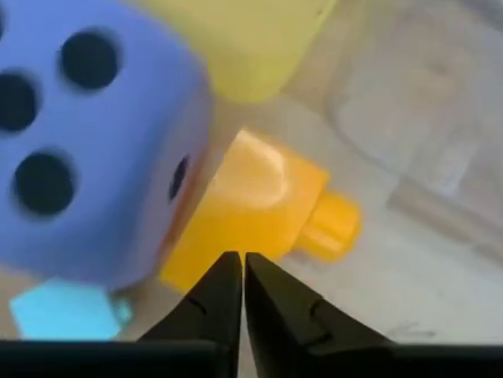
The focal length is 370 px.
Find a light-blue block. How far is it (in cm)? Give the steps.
Location: (64, 310)
Edges: (10, 309), (130, 309)
Span in pixels = 130 - 10 = 120 px
True span ≈ 4.9 cm
Depth = focal length * true span / span in pixels = 370 * 4.9 / 120 = 15.1 cm
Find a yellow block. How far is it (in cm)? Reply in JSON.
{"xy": [249, 31], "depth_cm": 17.3}
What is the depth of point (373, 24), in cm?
16.9
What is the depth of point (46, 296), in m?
0.153
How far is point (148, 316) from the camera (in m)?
0.164
